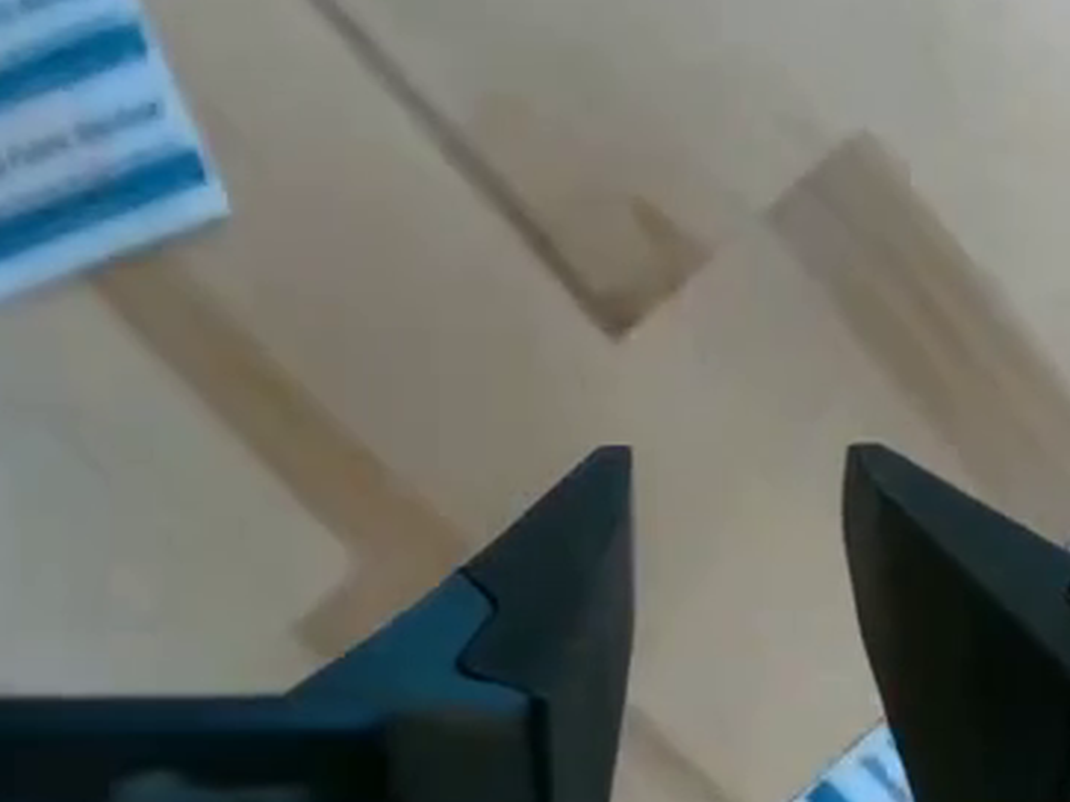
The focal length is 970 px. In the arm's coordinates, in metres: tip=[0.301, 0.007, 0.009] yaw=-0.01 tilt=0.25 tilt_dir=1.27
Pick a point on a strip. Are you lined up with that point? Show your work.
Strip: pixel (166, 175)
Spot straight below the gripper: (739, 458)
Gap right in the image ≈ -0.071 m
Gap up in the image ≈ 0.036 m
Image right, in the arm's axes = (cos(yaw), sin(yaw)) = (cos(-0.01), sin(-0.01)) = (1.000, -0.010)
Image up, in the arm's axes = (-sin(yaw), cos(yaw)) = (0.010, 1.000)
Move = gap right × image right + gap up × image up = -0.071 × (1.000, -0.010) + 0.036 × (0.010, 1.000) = (-0.071, 0.037) m
New position = tip + move = (0.301, 0.007) + (-0.071, 0.037) = (0.230, 0.044) m
Distance to move = √((-0.071)² + 0.037²) = 0.080 m
Lined up (within 0.02 m)? 0.080 ≥ 0.02, so no
